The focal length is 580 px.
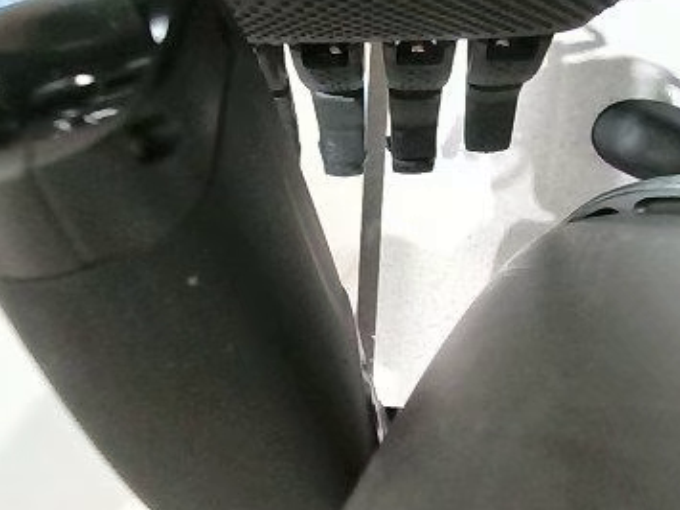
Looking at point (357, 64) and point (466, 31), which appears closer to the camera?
point (466, 31)

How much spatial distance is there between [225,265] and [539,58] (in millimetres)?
104

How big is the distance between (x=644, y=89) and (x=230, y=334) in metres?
0.618

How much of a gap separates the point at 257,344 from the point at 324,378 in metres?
0.013

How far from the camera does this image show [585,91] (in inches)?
23.21

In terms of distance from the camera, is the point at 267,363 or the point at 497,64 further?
the point at 497,64

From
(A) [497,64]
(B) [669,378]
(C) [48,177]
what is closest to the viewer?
(C) [48,177]

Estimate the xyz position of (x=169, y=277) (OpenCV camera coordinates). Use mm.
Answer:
(-16, 2, 55)

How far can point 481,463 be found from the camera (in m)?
0.071

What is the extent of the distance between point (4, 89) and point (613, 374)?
0.255 feet

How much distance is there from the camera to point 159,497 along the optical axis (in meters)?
0.073

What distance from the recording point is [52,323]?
0.056m

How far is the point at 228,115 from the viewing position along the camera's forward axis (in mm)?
55

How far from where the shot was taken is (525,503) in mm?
64

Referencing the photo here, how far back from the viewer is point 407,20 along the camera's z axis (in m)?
0.079

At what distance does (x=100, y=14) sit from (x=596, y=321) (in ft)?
0.257

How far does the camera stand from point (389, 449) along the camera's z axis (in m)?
0.083

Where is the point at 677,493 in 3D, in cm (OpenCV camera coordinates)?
(3.6, 2.6, 6.0)

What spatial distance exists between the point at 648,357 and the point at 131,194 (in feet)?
0.230

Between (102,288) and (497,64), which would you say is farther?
(497,64)

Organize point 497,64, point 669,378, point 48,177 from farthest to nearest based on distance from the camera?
point 497,64, point 669,378, point 48,177

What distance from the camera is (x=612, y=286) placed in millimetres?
97

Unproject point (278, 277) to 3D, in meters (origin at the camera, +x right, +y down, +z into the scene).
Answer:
(-0.007, 0.002, 0.063)
